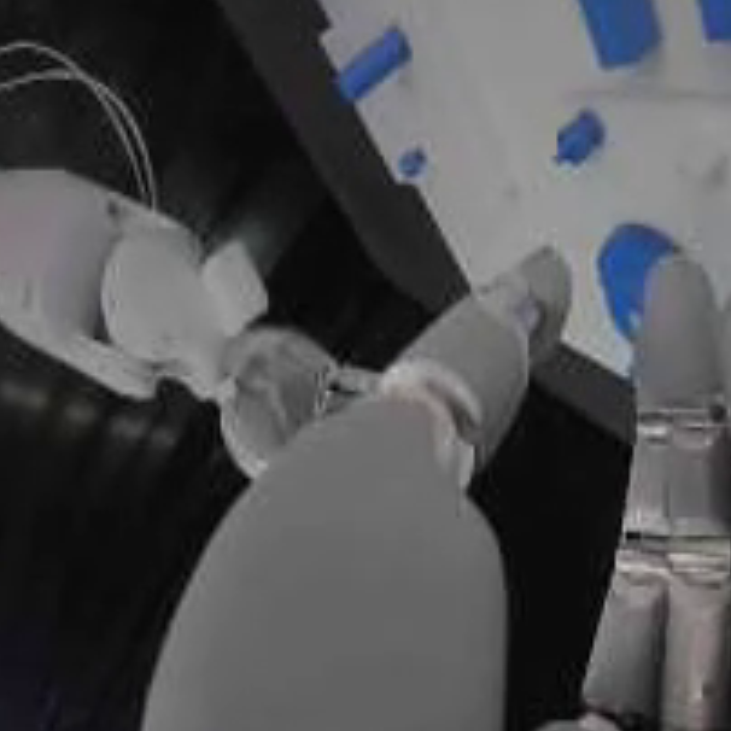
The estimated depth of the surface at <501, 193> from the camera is 270 mm.
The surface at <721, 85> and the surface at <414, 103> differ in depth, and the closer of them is the surface at <721, 85>.
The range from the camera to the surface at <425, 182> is 377 mm.
